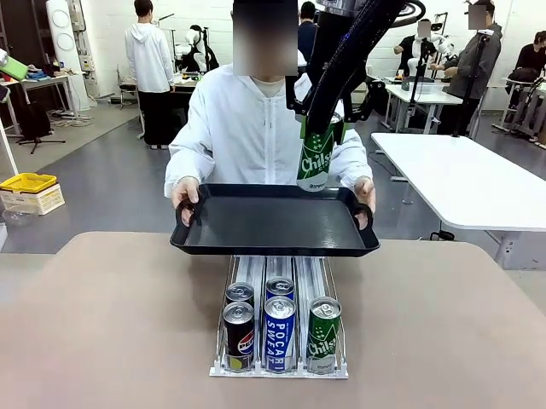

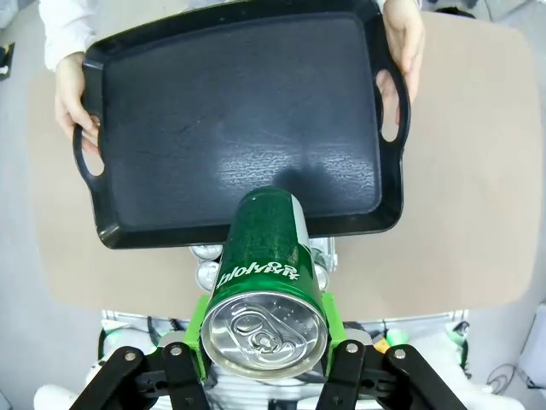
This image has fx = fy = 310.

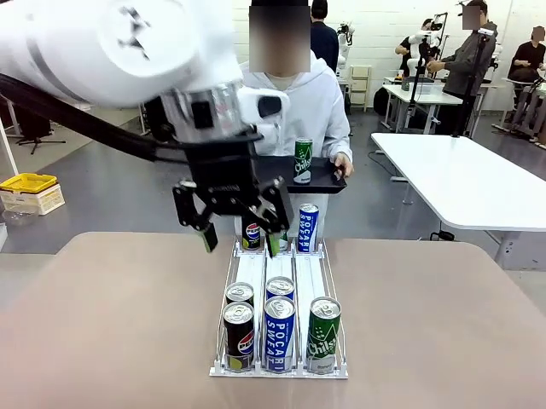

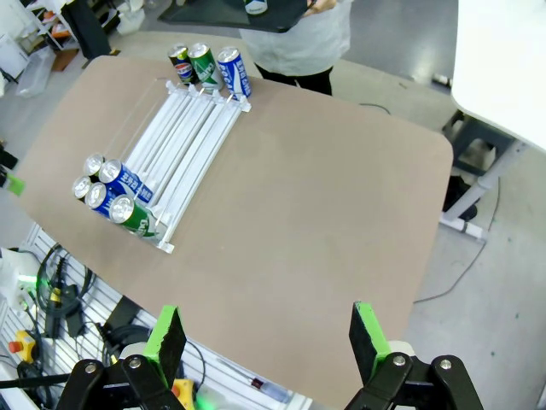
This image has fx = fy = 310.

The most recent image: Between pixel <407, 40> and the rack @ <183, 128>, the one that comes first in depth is the rack @ <183, 128>.
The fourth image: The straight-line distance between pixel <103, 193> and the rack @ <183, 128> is 270 millimeters.
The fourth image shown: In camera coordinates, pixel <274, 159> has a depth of 640 millimeters.
